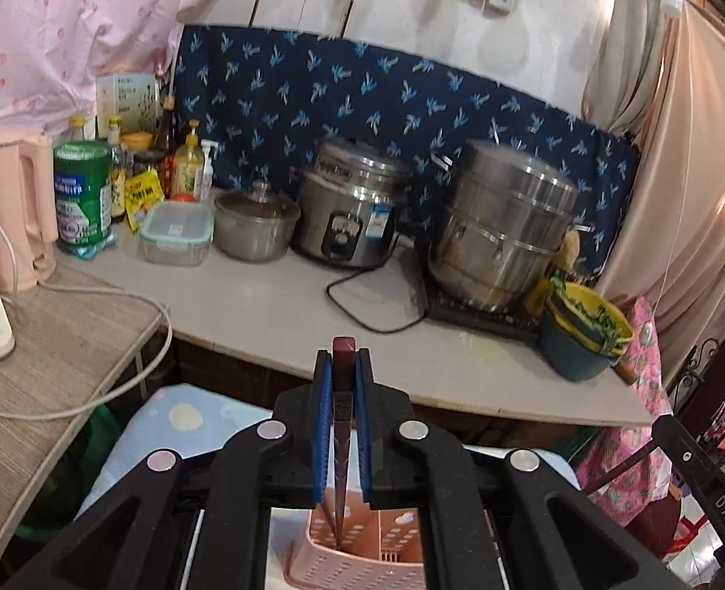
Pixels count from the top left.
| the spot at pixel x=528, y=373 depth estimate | 67.1 cm |
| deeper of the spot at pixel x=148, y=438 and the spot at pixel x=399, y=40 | the spot at pixel x=399, y=40 |
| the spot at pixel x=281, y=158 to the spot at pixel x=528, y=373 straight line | 85.0 cm |
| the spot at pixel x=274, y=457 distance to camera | 7.3 cm |
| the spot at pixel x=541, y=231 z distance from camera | 63.0 cm |
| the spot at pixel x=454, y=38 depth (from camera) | 83.8 cm |
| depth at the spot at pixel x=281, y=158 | 96.7 cm |
